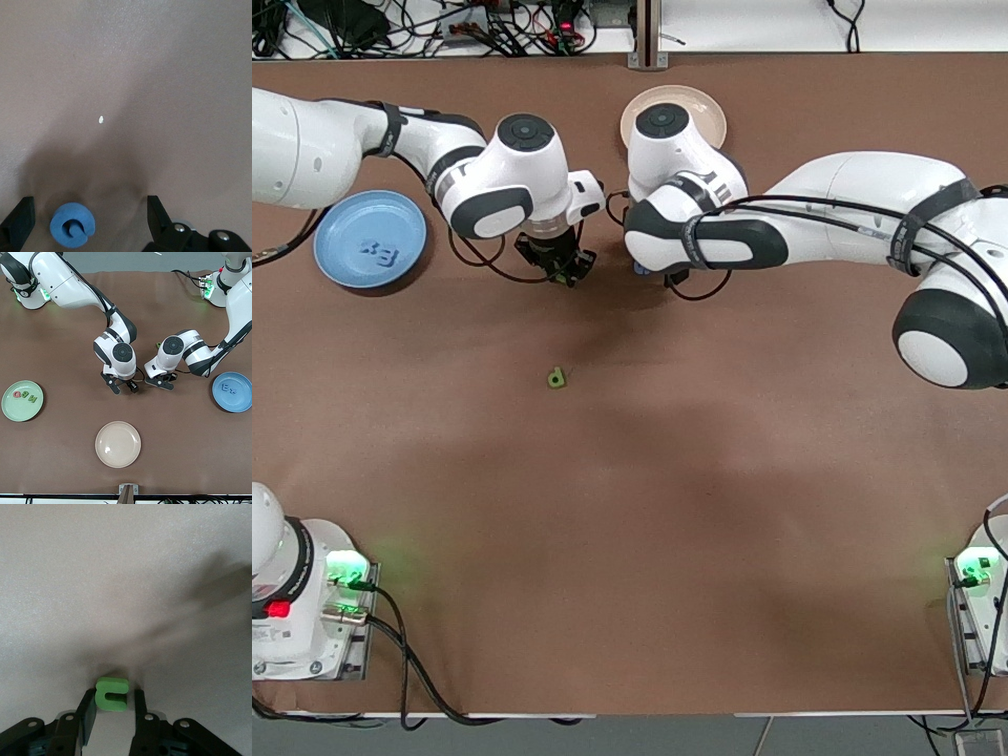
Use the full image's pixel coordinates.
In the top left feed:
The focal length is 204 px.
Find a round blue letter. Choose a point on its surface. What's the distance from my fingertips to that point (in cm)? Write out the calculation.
Where the fingertips would meet: at (90, 200), depth ~ 16.4 cm
Round blue letter: at (72, 230), depth ~ 15.0 cm
Forward = object depth - fingertip depth = 15.0 - 16.4 = -1.4 cm
Right of the fingertips ~ -1.3 cm
Down from the fingertips ~ 1.7 cm
Straight-line distance = sqrt(forward**2 + right**2 + down**2) = sqrt((-1.4)**2 + (-1.3)**2 + 1.7**2) = 2.6 cm
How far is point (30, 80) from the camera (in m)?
0.142
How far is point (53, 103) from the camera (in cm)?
14.4
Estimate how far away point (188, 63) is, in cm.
14.0
